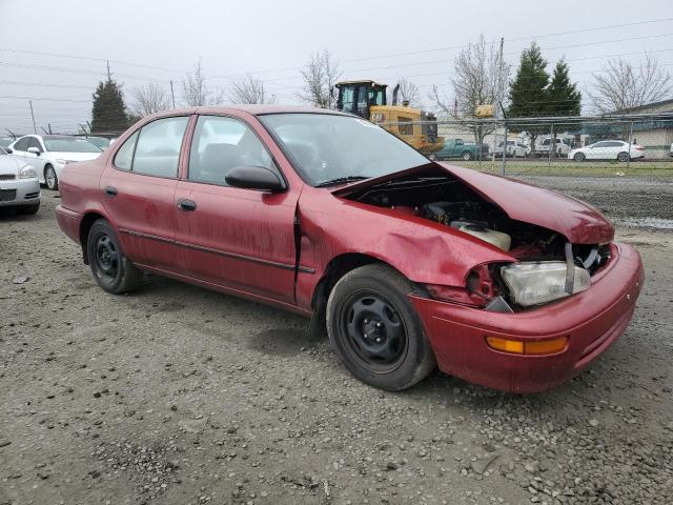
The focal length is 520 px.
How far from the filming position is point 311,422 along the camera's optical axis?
2.57m

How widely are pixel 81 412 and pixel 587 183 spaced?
12.6m

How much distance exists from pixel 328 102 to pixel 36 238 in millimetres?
33297

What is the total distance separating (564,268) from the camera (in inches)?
98.0

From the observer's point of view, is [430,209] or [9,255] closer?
[430,209]

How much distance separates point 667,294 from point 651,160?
1240cm

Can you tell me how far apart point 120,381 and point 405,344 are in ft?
5.50

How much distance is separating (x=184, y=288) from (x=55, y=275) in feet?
5.20

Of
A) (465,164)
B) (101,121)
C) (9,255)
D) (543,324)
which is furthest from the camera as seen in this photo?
(101,121)

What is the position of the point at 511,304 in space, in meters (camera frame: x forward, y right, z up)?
(2.38, 0.80, -0.24)

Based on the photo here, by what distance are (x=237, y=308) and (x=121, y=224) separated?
116 centimetres

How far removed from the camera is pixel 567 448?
2305 mm

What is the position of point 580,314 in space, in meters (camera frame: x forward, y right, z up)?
(2.36, 1.11, -0.28)

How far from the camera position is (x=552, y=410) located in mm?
2596

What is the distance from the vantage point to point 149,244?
401 centimetres

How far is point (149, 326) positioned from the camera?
3.86 meters

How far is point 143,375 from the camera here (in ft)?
10.2

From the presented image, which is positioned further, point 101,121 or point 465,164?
point 101,121

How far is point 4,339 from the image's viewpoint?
3.64 metres

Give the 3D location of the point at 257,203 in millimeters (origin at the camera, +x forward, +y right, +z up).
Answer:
(3232, -495, 305)

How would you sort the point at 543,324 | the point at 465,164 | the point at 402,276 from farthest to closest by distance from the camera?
the point at 465,164
the point at 402,276
the point at 543,324

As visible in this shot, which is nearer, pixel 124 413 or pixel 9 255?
pixel 124 413

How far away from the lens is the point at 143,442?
2436 mm
